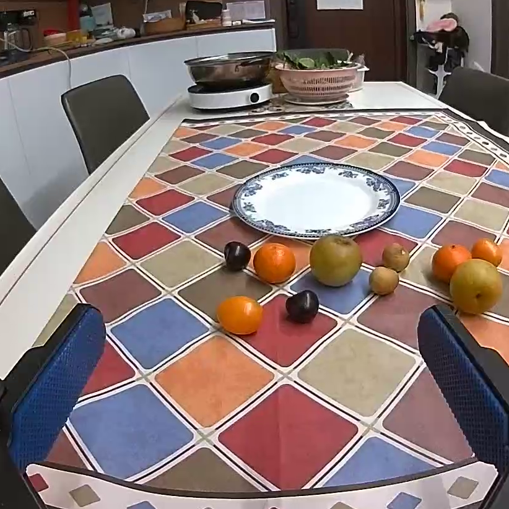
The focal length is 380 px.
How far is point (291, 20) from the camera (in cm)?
242.5
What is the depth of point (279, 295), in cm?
34.5
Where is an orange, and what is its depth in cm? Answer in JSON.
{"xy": [239, 313], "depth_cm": 29.4}
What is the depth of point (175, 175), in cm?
64.1
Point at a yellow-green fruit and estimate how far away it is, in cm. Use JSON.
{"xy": [335, 257], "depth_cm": 32.9}
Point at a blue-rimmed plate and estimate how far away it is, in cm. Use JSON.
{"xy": [319, 199], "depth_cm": 51.1}
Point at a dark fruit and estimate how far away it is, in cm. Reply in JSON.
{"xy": [301, 308], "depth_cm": 30.4}
